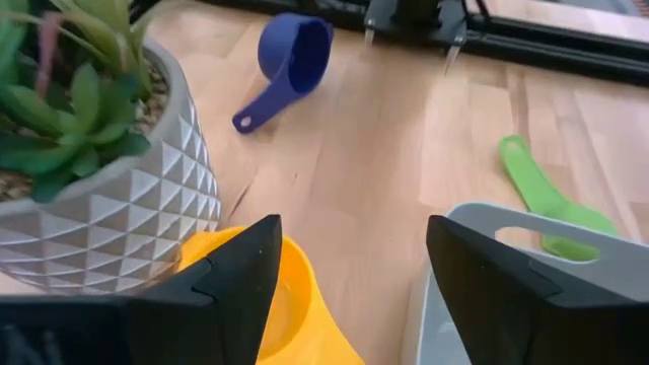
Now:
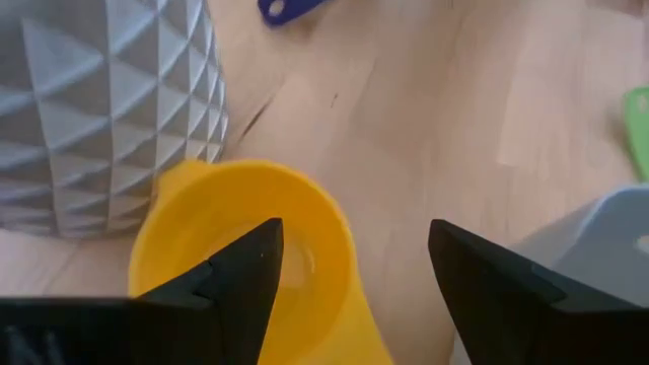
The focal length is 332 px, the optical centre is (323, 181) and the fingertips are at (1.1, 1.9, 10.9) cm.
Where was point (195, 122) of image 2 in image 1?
[200, 207]
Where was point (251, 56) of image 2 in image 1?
[231, 157]
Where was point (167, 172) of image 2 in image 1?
[187, 241]
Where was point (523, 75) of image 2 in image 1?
[430, 138]
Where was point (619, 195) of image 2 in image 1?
[464, 205]
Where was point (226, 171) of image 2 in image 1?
[225, 235]
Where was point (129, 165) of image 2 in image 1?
[165, 239]
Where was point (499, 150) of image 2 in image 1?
[420, 193]
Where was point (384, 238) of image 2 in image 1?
[343, 273]
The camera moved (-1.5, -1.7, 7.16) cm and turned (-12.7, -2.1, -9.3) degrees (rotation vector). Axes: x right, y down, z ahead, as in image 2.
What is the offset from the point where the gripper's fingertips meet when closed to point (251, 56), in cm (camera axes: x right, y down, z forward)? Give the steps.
In image 1: (231, 157)
Lens distortion: small, but the shift is too small to rely on once the turn is undone
Depth ~ 20.8 cm
Right of the camera = (x - centre x) * depth / focal length = (251 - 323) * 20.8 / 332 = -4.5 cm
Down from the camera = (y - centre y) * depth / focal length = (56 - 181) * 20.8 / 332 = -7.8 cm
Offset = (right, down, depth) - fingertips = (-4.5, -7.8, 20.8) - (1.1, 1.9, 10.9) = (-5.6, -9.7, 9.9) cm
Between the fingers? no
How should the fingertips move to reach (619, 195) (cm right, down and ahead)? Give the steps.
In image 1: (464, 205)
Lens distortion: small
With the camera's turn undone = (464, 205) rotated by (12.7, 2.1, 9.3) degrees = (479, 155)
Disparity in x = 479 - 619 = -140 px
Pixels from centre = 479 - 323 = 156 px
Depth = (focal length * move right - pixels from centre * move ahead) / disparity = (332 * (-1.5) - 156 * 7.16) / (-140) = (-498 - 1116.96) / (-140) = -1614.96 / (-140) = 11.5 cm
Right of the camera ~ 10.4 cm
Down from the camera ~ 0.5 cm
Offset = (right, down, depth) - fingertips = (10.4, 0.5, 11.5) - (1.1, 1.9, 10.9) = (9.3, -1.4, 0.6) cm
Between the fingers? no
